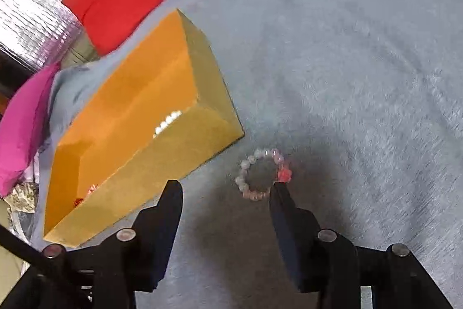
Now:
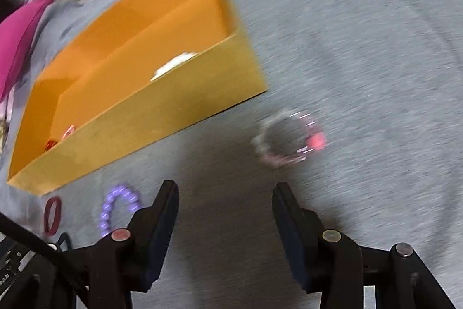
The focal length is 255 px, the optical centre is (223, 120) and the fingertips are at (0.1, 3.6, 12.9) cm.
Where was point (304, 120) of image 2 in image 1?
[275, 156]
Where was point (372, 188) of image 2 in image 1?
[338, 208]
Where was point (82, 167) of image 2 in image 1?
[107, 218]
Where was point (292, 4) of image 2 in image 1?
[260, 47]
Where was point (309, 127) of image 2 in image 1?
[280, 162]
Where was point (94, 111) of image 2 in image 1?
[112, 168]
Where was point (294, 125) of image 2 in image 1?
[267, 163]
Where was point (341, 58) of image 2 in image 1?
[304, 92]
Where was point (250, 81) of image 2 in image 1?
[228, 129]
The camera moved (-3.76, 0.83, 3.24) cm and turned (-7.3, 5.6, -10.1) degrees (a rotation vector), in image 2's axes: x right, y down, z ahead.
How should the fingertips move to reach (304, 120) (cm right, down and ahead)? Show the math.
Match in image 1: (275, 156)
Lens distortion: small
Without the rotation = (275, 156) rotated by (7.3, -5.6, 10.1) degrees = (245, 129)
Parallax in x = 245 − 304 = -59 px
Pixels from centre = 245 − 223 = 22 px
Depth = (focal length × move right − pixels from centre × move ahead) / parallax = (255 × (-3.76) − 22 × 3.24) / (-59) = (-958.8 − 71.28) / (-59) = -1030.08 / (-59) = 17.5 cm
Right of the camera ≈ 5.8 cm
Down from the camera ≈ 0.0 cm
From the fingertips = (right, down, depth) − fingertips = (5.8, 0.0, 17.5) − (0.1, 3.6, 12.9) = (5.7, -3.6, 4.6) cm
Between the fingers? no
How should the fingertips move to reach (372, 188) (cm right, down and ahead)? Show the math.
Match in image 1: (338, 208)
Lens distortion: too large to triangulate
Depth by eye ≈ 13.0 cm
Right of the camera ≈ 8.9 cm
Down from the camera ≈ 4.0 cm
From the fingertips = (right, down, depth) − fingertips = (8.9, 4.0, 13.0) − (0.1, 3.6, 12.9) = (8.8, 0.4, 0.1) cm
Between the fingers? no
